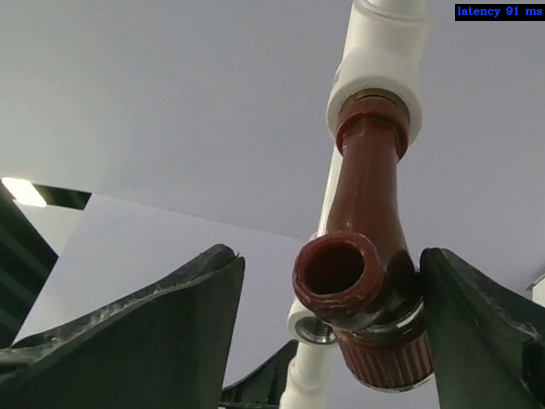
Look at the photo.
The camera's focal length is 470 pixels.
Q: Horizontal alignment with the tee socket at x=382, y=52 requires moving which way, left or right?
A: right
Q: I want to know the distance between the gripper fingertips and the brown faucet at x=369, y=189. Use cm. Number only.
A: 2.7
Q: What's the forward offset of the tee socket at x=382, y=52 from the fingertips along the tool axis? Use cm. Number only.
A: 8.1
